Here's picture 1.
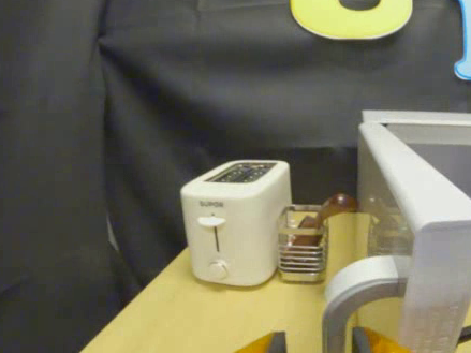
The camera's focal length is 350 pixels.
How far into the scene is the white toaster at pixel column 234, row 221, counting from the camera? The depth is 49.2 centimetres.
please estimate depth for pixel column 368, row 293 Somewhere near 13.3 centimetres.
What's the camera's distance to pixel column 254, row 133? Estimated at 82.7 centimetres.
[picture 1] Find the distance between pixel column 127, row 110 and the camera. Roughly 88.9 centimetres from the viewpoint.
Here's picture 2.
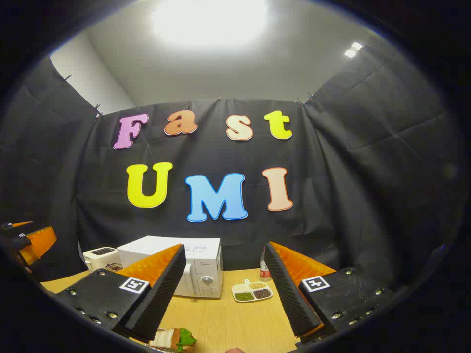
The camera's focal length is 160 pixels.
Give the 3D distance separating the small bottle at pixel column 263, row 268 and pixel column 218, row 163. Approximately 70.8 centimetres.
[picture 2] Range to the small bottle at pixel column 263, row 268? Around 60.9 centimetres.
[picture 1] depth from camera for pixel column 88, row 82 The depth is 81.4 centimetres.
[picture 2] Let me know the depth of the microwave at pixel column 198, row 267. It's 44.9 centimetres away.
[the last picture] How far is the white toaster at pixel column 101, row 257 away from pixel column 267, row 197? roughly 98.0 centimetres
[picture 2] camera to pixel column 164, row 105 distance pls 102.4 centimetres, roughly.
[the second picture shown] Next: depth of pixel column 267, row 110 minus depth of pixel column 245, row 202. Depth difference is 22.1 centimetres.
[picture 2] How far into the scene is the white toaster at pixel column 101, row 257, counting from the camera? The white toaster at pixel column 101, row 257 sits about 42.3 centimetres away.
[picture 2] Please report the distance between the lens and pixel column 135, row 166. Maybe 86.8 centimetres.
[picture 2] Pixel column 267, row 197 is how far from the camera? It's roughly 93.1 centimetres from the lens.
